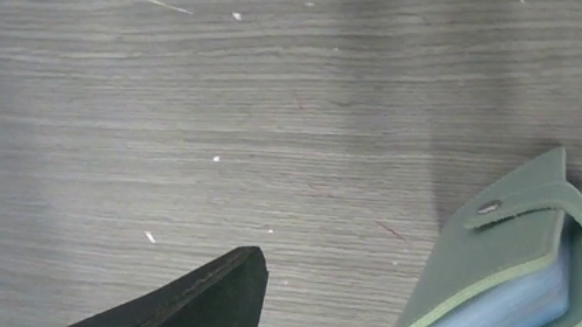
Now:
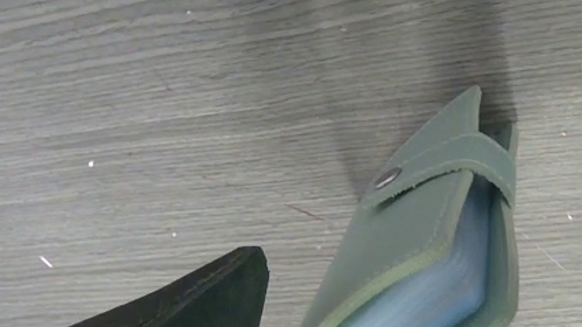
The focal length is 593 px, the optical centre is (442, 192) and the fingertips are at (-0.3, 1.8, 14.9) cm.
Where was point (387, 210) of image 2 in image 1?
[488, 231]
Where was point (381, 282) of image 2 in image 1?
[493, 280]
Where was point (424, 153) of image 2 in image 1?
[521, 192]
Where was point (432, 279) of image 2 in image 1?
[529, 286]
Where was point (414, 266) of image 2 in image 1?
[525, 269]
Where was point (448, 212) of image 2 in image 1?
[551, 236]
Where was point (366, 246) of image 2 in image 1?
[469, 256]
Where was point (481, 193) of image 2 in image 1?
[568, 232]
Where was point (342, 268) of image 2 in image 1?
[440, 272]
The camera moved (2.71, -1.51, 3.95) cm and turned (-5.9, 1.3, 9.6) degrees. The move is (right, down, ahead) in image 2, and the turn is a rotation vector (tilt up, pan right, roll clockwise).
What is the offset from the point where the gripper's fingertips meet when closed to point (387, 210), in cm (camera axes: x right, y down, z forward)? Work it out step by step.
Same point in image 1: (488, 231)
Lens distortion: small
With the camera's turn undone = (488, 231) rotated by (5.9, -1.3, -9.6) degrees = (475, 163)
Parallax in x = 475 - 387 = 88 px
Pixels from centre = 475 - 442 = 33 px
Depth = (focal length · move right - pixels from centre · move ahead) / parallax = (593 · 2.71 - 33 · 3.95) / 88 = (1607.03 - 130.35) / 88 = 1476.68 / 88 = 16.8 cm
Right of the camera = (x - centre x) · depth / focal length = (387 - 442) · 16.8 / 593 = -1.6 cm
Down from the camera = (y - centre y) · depth / focal length = (210 - 192) · 16.8 / 593 = 0.5 cm
From the fingertips = (right, down, depth) - fingertips = (-1.6, 0.5, 16.8) - (-0.3, 1.8, 14.9) = (-1.3, -1.3, 1.9) cm
If I closed now, would that point be between the fingertips? no
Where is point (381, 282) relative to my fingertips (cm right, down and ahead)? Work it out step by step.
Same point in image 1: (493, 280)
Lens distortion: small
With the camera's turn undone = (493, 280) rotated by (5.9, -1.3, -9.6) degrees = (488, 210)
Parallax in x = 488 - 381 = 107 px
Pixels from centre = 488 - 442 = 46 px
Depth = (focal length · move right - pixels from centre · move ahead) / parallax = (593 · 2.71 - 46 · 3.95) / 107 = (1607.03 - 181.7) / 107 = 1425.33 / 107 = 13.3 cm
Right of the camera = (x - centre x) · depth / focal length = (381 - 442) · 13.3 / 593 = -1.4 cm
Down from the camera = (y - centre y) · depth / focal length = (282 - 192) · 13.3 / 593 = 2.0 cm
From the fingertips = (right, down, depth) - fingertips = (-1.4, 2.0, 13.3) - (-0.3, 1.8, 14.9) = (-1.1, 0.2, -1.6) cm
If I closed now, would that point be between the fingertips? maybe
